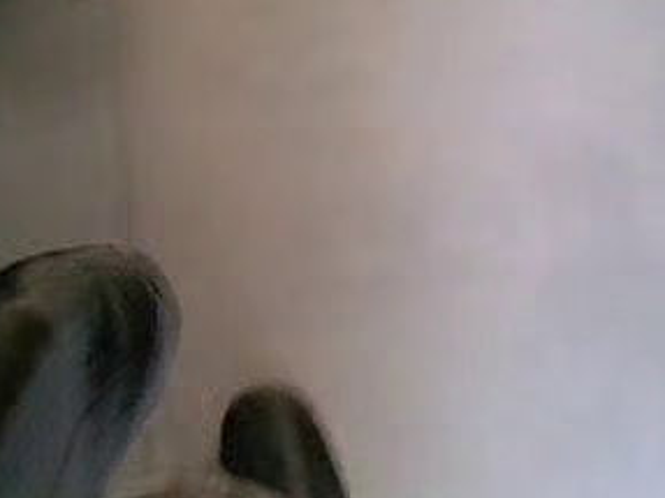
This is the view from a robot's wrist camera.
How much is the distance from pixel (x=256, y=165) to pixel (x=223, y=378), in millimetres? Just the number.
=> 148
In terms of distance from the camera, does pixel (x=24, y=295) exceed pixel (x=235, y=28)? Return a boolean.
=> false
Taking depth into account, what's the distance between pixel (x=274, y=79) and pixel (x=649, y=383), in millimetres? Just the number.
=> 333
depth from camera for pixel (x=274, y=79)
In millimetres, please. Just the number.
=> 672
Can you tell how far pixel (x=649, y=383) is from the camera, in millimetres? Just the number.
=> 626
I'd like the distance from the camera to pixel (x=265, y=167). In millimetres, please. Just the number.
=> 663
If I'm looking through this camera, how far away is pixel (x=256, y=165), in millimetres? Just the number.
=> 663
